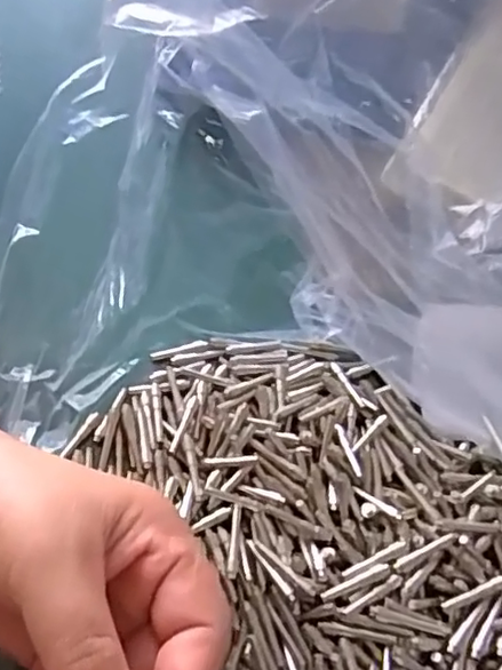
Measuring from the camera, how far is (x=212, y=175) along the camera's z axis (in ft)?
0.958

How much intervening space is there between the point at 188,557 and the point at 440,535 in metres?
0.121

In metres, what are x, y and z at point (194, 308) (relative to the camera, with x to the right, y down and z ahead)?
(-0.028, -0.014, 0.334)

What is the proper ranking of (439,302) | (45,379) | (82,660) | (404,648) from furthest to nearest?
(439,302), (45,379), (404,648), (82,660)

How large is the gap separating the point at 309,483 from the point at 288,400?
0.141ft

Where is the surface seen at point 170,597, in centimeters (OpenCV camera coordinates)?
(-2.7, 8.3, 22.6)

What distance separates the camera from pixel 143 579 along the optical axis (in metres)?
0.232

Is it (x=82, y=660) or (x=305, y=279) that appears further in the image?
(x=305, y=279)

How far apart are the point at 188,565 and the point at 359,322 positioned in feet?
0.533

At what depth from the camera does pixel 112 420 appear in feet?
1.032

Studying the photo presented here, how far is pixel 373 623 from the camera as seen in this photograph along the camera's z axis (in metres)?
0.281

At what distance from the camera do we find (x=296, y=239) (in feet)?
1.031

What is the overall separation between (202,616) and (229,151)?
0.184 meters

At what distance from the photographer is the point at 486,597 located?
0.289m

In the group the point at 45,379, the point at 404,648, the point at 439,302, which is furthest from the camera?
the point at 439,302

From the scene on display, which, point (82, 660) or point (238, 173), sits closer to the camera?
point (82, 660)

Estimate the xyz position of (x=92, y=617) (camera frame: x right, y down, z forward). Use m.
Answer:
(-0.048, 0.083, 0.206)

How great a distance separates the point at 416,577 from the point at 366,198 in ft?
0.542

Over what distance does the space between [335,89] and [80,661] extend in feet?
0.766

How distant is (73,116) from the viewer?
32.1 centimetres

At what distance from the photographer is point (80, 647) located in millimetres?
201

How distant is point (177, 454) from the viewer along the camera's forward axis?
12.27 inches

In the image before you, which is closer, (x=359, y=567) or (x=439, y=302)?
(x=359, y=567)
